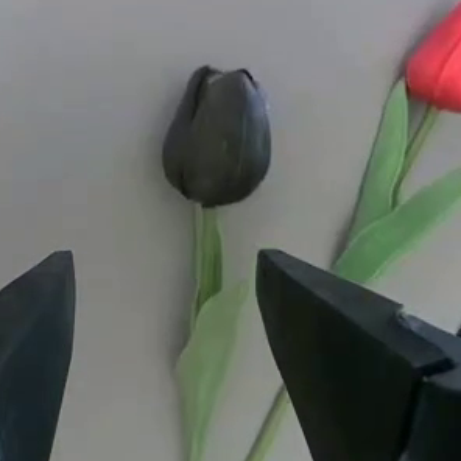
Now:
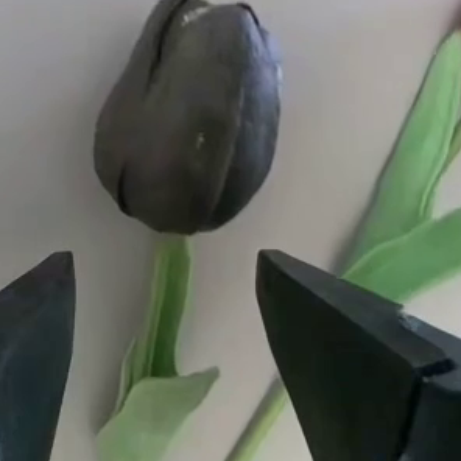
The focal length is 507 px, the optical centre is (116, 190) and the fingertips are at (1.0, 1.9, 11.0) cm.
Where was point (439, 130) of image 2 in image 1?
[397, 147]
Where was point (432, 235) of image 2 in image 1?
[397, 217]
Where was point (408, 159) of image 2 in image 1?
[379, 169]
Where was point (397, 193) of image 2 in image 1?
[375, 193]
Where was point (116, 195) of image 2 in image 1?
[176, 183]
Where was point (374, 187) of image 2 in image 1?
[359, 190]
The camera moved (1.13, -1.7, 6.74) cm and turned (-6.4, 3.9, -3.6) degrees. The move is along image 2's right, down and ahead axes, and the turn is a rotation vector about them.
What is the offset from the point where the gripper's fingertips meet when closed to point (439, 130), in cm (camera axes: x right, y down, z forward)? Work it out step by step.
Match in image 1: (397, 147)
Lens distortion: small
Without the rotation = (397, 147) rotated by (6.4, -3.9, 3.6) degrees = (361, 108)
Parallax in x = 361 − 439 = -78 px
Pixels from centre = 361 − 116 = 245 px
Depth = (focal length × move right − pixels from centre × move ahead) ÷ parallax = (507 × 1.13 − 245 × 6.74) ÷ (-78) = (572.91 − 1651.3) ÷ (-78) = -1078.39 ÷ (-78) = 13.8 cm
Right of the camera = (x − centre x) × depth ÷ focal length = (439 − 116) × 13.8 ÷ 507 = 8.8 cm
Down from the camera = (y − centre y) × depth ÷ focal length = (130 − 190) × 13.8 ÷ 507 = -1.6 cm
Offset = (right, down, depth) − fingertips = (8.8, -1.6, 13.8) − (1.0, 1.9, 11.0) = (7.8, -3.5, 2.8) cm
Would the fingertips close on that exact spot? no
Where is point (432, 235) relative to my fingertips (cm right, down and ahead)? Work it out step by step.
Match in image 1: (397, 217)
Lens distortion: small
Without the rotation = (397, 217) rotated by (6.4, -3.9, 3.6) degrees = (353, 176)
Parallax in x = 353 − 432 = -79 px
Pixels from centre = 353 − 116 = 237 px
Depth = (focal length × move right − pixels from centre × move ahead) ÷ parallax = (507 × 1.13 − 237 × 6.74) ÷ (-79) = (572.91 − 1597.38) ÷ (-79) = -1024.47 ÷ (-79) = 13.0 cm
Right of the camera = (x − centre x) × depth ÷ focal length = (432 − 116) × 13.0 ÷ 507 = 8.1 cm
Down from the camera = (y − centre y) × depth ÷ focal length = (235 − 190) × 13.0 ÷ 507 = 1.2 cm
Offset = (right, down, depth) − fingertips = (8.1, 1.2, 13.0) − (1.0, 1.9, 11.0) = (7.1, -0.7, 2.0) cm
Would the fingertips close on that exact spot? no
